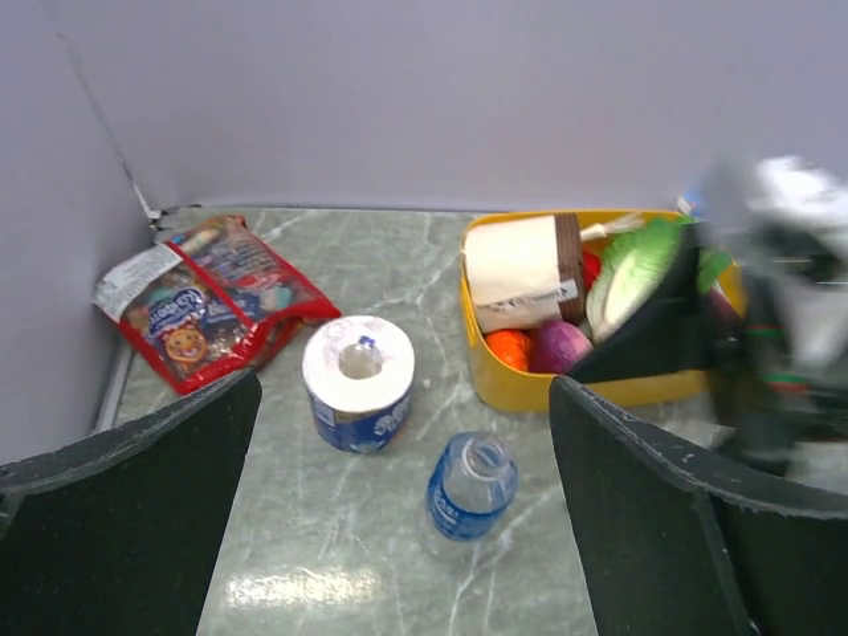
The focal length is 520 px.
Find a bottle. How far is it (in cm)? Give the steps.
Position in the image: (472, 486)
Edge pixels: (429, 478), (501, 514)
Apparent size = √((501 − 429)² + (514 − 478)²) = 80 px
Physical size ≈ 5.8 cm
Distance = focal length × physical size / apparent size = 520 × 5.8 / 80 = 37.7 cm
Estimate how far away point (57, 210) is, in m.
0.505
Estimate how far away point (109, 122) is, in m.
0.600
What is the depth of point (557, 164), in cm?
70.1
